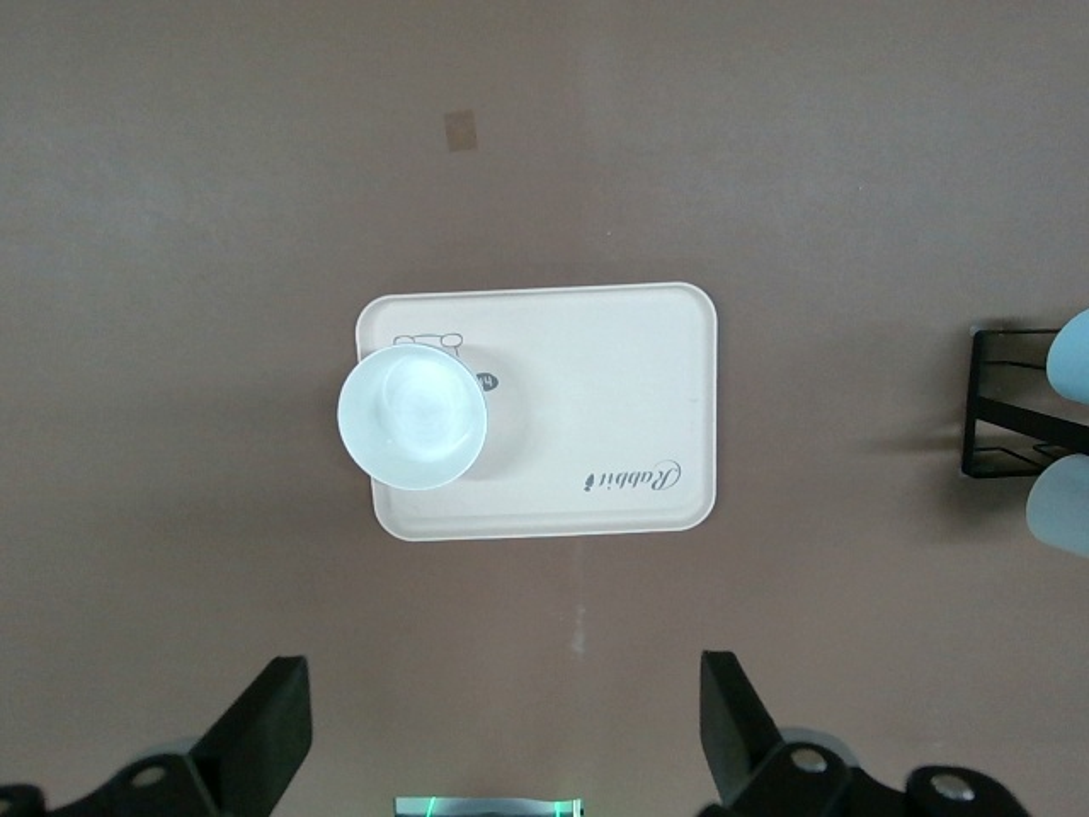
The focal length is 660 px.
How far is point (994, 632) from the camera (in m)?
0.62
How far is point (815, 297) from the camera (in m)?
0.56
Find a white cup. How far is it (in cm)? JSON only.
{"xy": [410, 409], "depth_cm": 56.6}
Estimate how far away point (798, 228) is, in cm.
54.6
